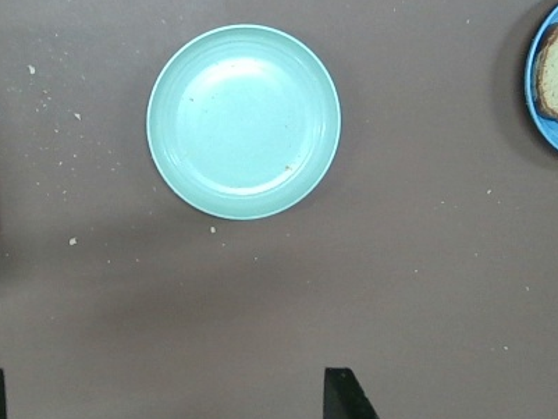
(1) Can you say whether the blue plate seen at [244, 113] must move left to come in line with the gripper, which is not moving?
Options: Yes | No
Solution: Yes
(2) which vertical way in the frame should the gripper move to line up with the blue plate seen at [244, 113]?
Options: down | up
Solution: up
